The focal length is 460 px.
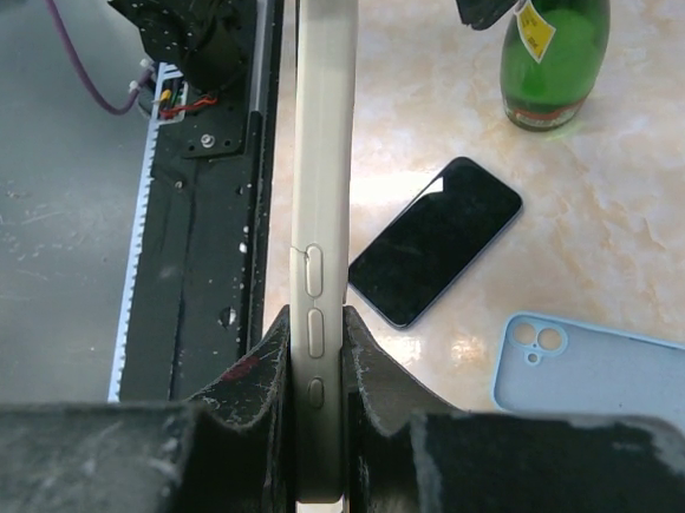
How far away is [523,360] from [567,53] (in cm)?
21.1

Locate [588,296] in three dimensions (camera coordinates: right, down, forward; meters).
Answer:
(0.181, 0.030, 0.342)

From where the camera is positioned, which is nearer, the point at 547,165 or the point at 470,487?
the point at 470,487

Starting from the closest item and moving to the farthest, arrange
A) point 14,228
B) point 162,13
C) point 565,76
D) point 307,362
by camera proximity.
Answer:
point 307,362
point 565,76
point 162,13
point 14,228

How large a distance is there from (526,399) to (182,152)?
1.269 feet

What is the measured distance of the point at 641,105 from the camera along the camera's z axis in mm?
370

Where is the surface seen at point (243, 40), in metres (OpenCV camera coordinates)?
(-0.105, -0.231, 0.489)

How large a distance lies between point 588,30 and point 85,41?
0.56 meters

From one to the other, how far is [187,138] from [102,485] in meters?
0.48

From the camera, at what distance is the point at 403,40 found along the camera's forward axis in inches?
17.59

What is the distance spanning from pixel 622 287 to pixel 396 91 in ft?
0.83

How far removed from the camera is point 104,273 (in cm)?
45.7

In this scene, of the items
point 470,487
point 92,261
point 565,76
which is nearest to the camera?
point 470,487

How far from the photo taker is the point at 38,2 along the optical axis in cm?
61.2

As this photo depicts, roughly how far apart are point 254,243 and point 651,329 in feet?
1.06

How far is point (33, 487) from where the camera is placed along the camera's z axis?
3.0 centimetres

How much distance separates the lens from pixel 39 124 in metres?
0.54

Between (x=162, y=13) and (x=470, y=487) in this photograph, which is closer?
(x=470, y=487)

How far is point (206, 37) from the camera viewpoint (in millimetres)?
413

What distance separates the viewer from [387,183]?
0.41m

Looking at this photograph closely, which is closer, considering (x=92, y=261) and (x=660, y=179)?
(x=660, y=179)

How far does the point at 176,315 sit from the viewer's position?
422 millimetres

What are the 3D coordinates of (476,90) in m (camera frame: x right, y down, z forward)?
(0.119, -0.148, 0.412)
